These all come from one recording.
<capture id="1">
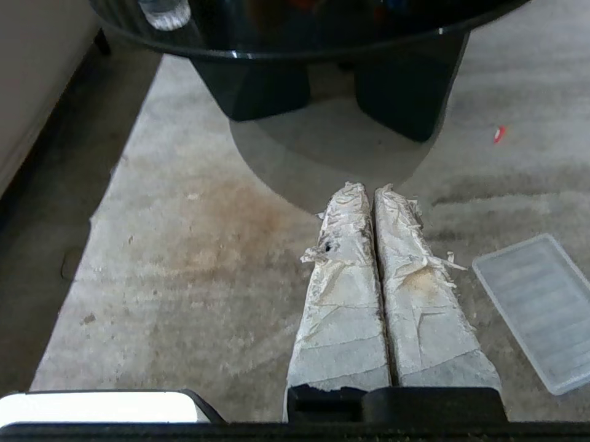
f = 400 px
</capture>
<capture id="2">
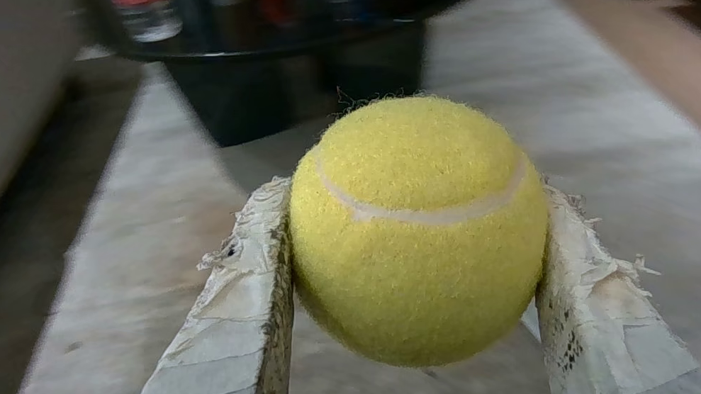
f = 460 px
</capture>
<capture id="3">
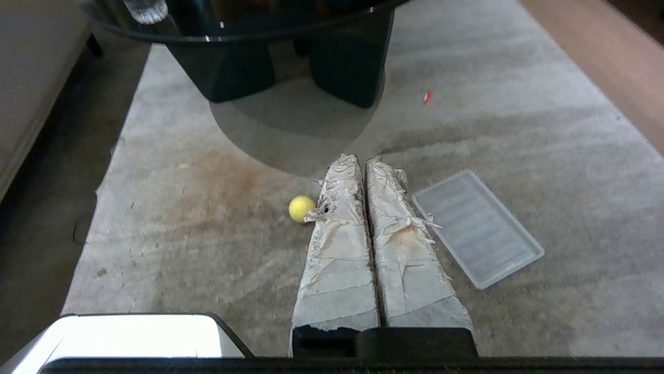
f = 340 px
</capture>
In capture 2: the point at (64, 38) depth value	1428 mm
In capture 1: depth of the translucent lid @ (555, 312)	687 mm
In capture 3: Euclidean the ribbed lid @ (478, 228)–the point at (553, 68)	698 mm
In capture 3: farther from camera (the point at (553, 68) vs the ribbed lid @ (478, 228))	the point at (553, 68)
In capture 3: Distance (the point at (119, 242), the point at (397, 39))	1140 mm
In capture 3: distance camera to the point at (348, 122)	1040 mm
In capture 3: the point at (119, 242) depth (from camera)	872 mm
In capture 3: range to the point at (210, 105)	1147 mm
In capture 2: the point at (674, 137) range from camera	1100 mm
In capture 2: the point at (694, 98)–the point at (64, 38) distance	1807 mm
